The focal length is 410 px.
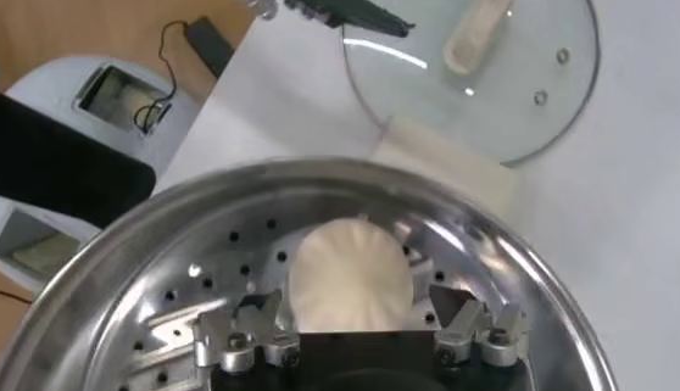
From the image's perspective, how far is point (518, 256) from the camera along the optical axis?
20.3 centimetres

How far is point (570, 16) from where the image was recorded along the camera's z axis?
0.447 m

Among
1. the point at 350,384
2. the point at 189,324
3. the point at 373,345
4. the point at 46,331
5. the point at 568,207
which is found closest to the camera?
the point at 350,384

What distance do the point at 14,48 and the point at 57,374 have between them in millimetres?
1452

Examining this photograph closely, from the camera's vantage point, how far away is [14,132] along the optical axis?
68.5cm

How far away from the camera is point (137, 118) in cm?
106.8

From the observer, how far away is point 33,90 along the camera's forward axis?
0.983 m

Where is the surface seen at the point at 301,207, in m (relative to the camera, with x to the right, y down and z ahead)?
(-0.024, 0.008, 0.253)

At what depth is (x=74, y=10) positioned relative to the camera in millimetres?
1281

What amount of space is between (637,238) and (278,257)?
0.383m

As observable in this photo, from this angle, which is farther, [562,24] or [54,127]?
[54,127]

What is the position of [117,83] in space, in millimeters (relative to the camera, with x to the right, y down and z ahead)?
(-581, -292, 1070)

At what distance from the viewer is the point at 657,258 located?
16.14 inches

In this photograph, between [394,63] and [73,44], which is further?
[73,44]

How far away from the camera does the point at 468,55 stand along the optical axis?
1.268 feet

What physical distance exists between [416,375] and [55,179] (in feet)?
2.822

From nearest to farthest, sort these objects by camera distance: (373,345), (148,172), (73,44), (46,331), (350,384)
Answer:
(350,384)
(373,345)
(46,331)
(148,172)
(73,44)

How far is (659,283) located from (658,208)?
7.8 centimetres

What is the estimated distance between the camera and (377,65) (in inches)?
16.73

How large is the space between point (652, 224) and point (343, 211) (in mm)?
362

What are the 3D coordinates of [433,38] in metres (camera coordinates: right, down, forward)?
(0.099, -0.167, 0.431)

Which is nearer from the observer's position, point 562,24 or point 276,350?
point 276,350

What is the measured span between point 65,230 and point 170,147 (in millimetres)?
296
